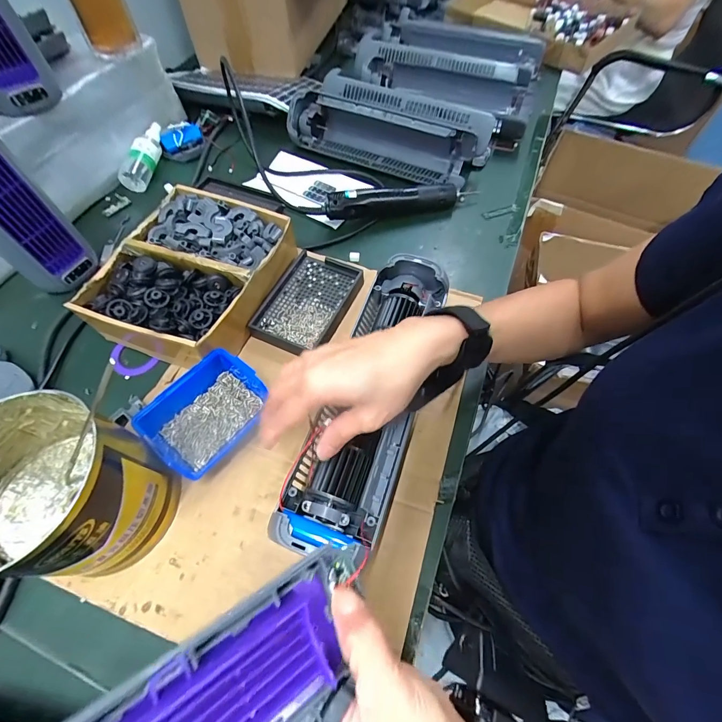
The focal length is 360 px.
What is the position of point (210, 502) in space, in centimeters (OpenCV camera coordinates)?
(-14.3, 13.4, 34.2)

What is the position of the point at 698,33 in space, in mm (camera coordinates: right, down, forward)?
(1252, -1214, 1331)

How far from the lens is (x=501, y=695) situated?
0.723 ft

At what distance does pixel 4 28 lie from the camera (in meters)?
0.403

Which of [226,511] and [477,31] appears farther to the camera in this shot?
[477,31]

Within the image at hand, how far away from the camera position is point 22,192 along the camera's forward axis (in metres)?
0.390

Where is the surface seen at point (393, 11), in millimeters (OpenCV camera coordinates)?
(95, -1003, 1031)

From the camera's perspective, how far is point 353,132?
606 mm

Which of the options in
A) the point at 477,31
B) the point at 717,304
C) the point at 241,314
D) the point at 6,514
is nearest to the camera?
the point at 717,304

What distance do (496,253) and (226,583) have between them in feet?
1.650

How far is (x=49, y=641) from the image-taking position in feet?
0.980

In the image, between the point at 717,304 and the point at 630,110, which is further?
the point at 630,110

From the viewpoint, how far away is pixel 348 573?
219 mm

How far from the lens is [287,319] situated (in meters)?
0.429

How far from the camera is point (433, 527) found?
1.096 feet

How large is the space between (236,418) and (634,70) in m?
1.734

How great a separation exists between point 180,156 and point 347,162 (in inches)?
11.27

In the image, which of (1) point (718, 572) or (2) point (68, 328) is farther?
(2) point (68, 328)

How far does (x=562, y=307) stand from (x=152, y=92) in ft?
2.318

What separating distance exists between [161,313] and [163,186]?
32.8cm

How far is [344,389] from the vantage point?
0.801 feet

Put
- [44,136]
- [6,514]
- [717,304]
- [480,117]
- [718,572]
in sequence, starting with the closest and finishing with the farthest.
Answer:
[718,572]
[717,304]
[6,514]
[44,136]
[480,117]

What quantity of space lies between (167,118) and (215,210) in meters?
0.348
